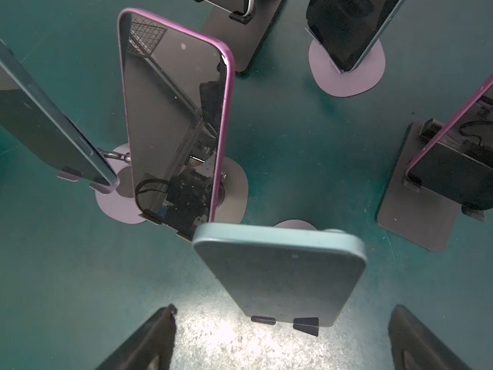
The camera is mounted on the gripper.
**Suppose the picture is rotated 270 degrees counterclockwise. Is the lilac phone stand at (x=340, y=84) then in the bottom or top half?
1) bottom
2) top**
1) bottom

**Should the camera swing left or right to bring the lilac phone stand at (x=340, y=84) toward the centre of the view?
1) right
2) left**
1) right

